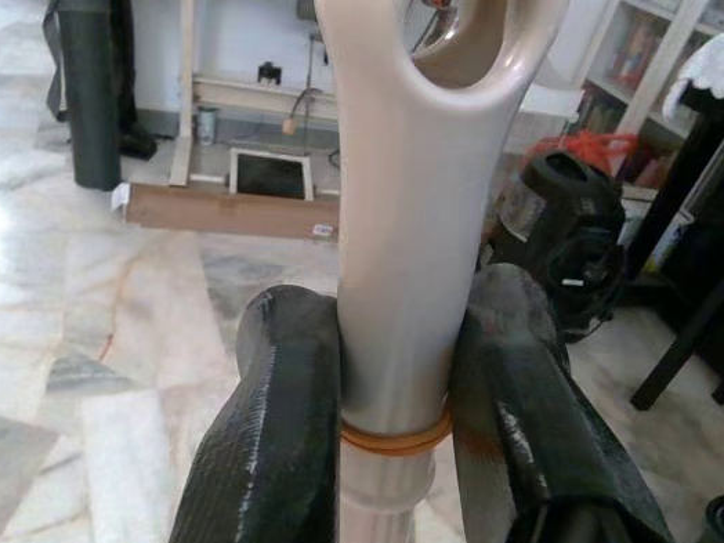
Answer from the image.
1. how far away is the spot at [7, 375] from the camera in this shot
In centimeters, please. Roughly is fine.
Maybe 101 centimeters.
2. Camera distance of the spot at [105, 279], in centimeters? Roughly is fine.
It's about 127 centimeters away.
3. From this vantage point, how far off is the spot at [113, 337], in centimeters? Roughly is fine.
Roughly 114 centimeters from the viewpoint.
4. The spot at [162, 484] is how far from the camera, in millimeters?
That's 908 millimeters.
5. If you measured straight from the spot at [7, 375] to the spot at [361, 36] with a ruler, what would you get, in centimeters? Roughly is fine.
117 centimeters or so.
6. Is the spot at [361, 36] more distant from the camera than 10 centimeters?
no
